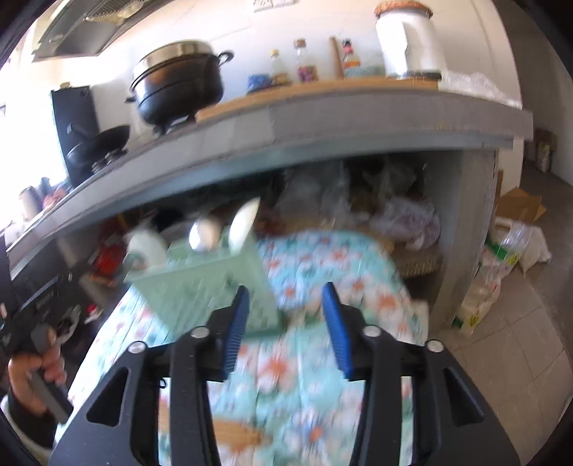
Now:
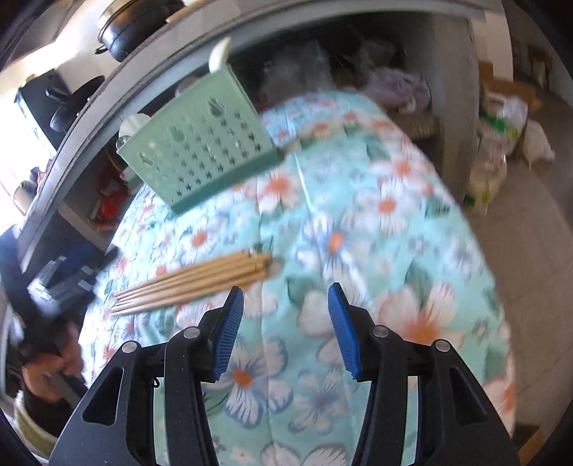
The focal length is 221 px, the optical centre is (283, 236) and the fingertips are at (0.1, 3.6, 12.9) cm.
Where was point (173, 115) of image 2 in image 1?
[189, 274]
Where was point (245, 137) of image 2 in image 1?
[254, 311]
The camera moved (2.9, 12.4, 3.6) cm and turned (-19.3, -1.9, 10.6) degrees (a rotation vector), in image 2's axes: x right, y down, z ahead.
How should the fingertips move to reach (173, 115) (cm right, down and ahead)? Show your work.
In image 1: (189, 274)
Lens distortion: too large to triangulate
Depth ~ 20.5 cm
Right of the camera ~ -12.8 cm
Down from the camera ~ -14.1 cm
From the fingertips = (right, down, depth) - fingertips = (-12.8, -14.1, 20.5) - (0.1, 3.6, 12.9) = (-12.9, -17.7, 7.6) cm
Is that point where the fingertips would close? no
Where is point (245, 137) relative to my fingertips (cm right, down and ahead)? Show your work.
In image 1: (254, 311)
Lens distortion: too large to triangulate
Depth ~ 24.2 cm
Right of the camera ~ -4.6 cm
Down from the camera ~ -11.9 cm
From the fingertips = (right, down, depth) - fingertips = (-4.6, -11.9, 24.2) - (0.1, 3.6, 12.9) = (-4.7, -15.5, 11.3) cm
Is that point where the fingertips would close? no
